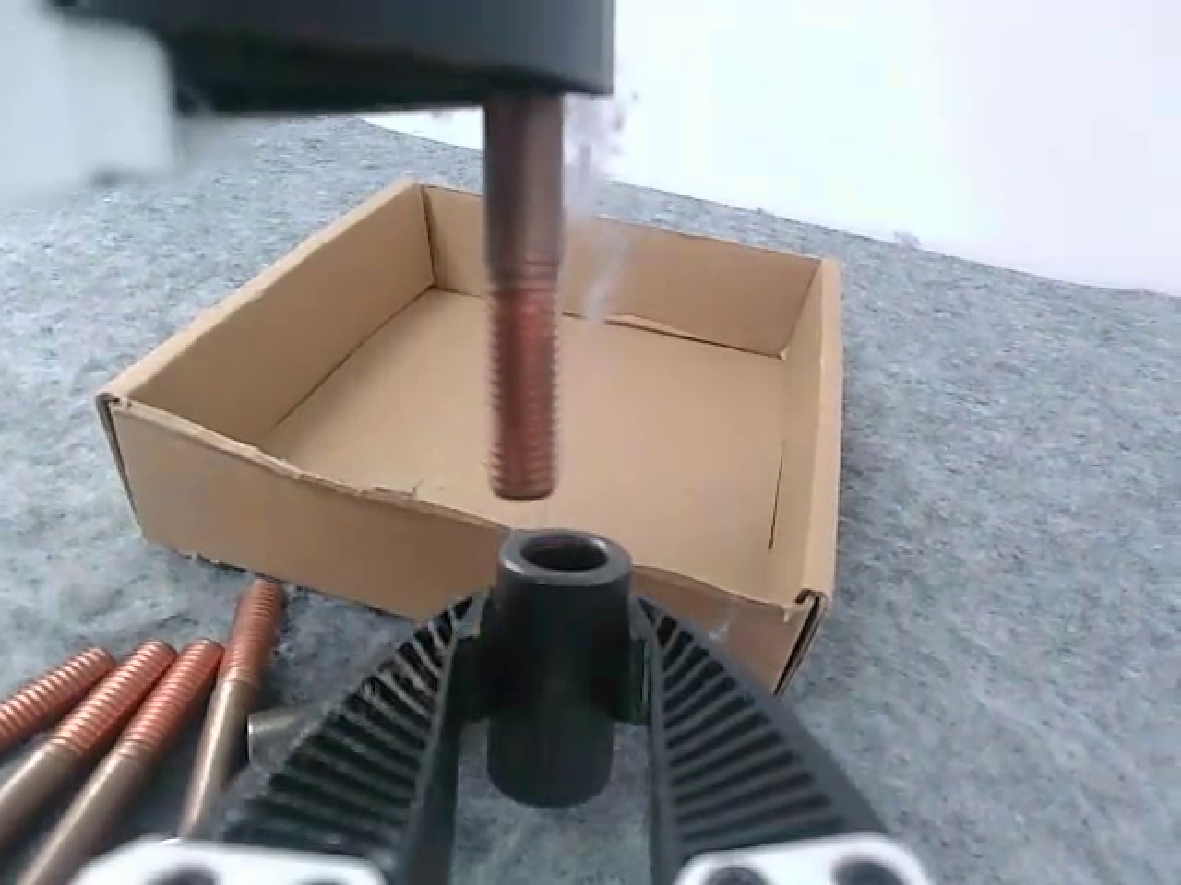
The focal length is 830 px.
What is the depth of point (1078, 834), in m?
0.169
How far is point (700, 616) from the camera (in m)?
0.162
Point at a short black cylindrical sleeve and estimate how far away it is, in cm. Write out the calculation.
Position in the image: (554, 692)
Endpoints: (552, 806), (558, 532)
Size in pixels = √((558 − 552)² + (806 − 532)²) = 274 px
Actual size ≈ 3.9 cm
Depth = focal length × actual size ÷ size in pixels = 830 × 3.9 ÷ 274 = 11.8 cm
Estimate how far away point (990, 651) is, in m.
0.203
